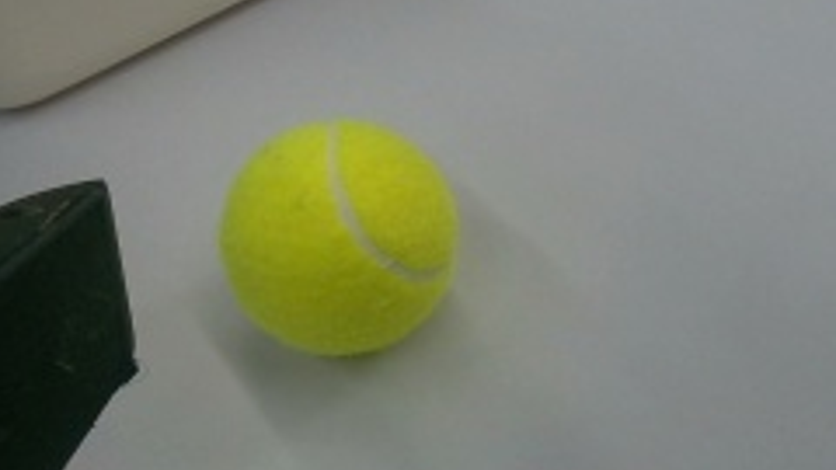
Prompt: Looking at the tennis ball, how wide is it? In mm, please. No need to be exact.
Response: 61 millimetres

Prompt: What's the distance from my viewpoint to the tennis ball? In mm, please. No need to be exact.
Response: 186 millimetres

